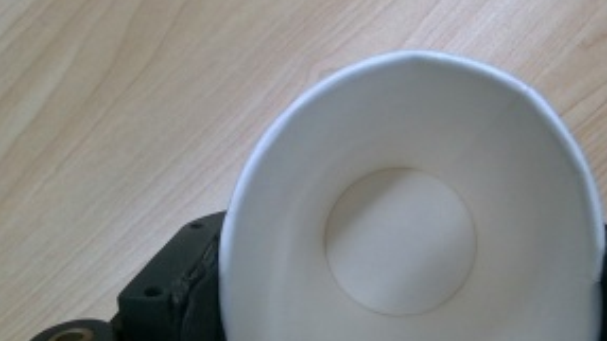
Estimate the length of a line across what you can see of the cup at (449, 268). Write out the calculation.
Physical span: about 6.8 cm
Endpoints: (221, 268), (599, 268)
Apparent span = 599 - 221 = 378 px
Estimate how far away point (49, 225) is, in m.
0.172
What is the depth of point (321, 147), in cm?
9.9
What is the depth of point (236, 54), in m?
0.173
